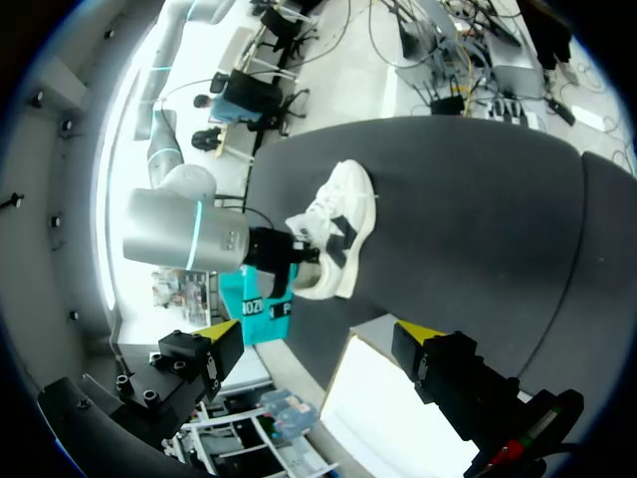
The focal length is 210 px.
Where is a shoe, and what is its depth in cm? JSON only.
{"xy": [343, 213], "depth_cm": 38.2}
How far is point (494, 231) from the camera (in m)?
0.215
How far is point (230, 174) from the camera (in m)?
2.922
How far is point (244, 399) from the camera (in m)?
2.210
